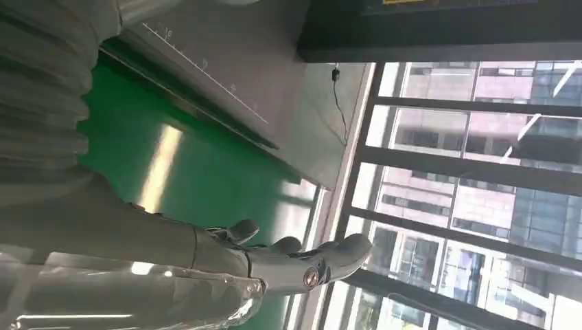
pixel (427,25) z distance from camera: 372 millimetres
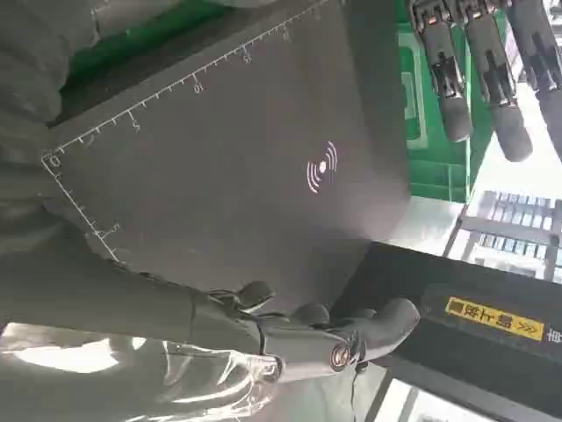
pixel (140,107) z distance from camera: 197 millimetres
